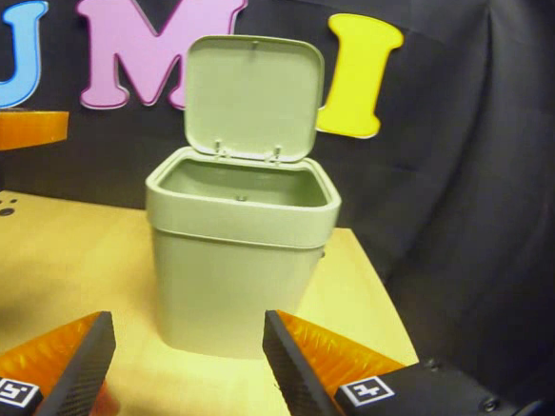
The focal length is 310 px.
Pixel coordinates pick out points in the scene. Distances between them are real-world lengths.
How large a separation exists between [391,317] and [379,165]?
38.6 cm

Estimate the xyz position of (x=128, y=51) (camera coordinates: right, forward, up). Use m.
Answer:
(-0.279, 0.484, 0.362)

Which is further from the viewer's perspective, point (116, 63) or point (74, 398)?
point (116, 63)

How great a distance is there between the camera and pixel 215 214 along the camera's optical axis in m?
0.28

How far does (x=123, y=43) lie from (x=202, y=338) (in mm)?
627

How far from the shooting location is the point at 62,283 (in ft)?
1.50

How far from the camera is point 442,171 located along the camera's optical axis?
709 millimetres

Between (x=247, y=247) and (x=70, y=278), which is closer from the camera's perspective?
(x=247, y=247)

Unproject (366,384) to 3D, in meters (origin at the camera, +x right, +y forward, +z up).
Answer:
(0.033, 0.078, -0.061)

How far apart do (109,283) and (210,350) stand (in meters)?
0.26

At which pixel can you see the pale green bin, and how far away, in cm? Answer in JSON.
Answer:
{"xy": [239, 265], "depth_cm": 31.1}

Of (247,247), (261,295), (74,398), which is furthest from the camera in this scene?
(261,295)

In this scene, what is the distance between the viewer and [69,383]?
0.215 feet

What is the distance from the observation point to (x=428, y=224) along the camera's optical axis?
77.5 cm

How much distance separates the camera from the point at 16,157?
0.60 metres

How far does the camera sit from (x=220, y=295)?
33.3 cm

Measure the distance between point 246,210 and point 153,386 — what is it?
11.94 inches

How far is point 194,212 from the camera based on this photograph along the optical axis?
0.920 ft

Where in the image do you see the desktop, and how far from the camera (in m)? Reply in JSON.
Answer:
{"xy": [6, 265], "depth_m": 0.437}
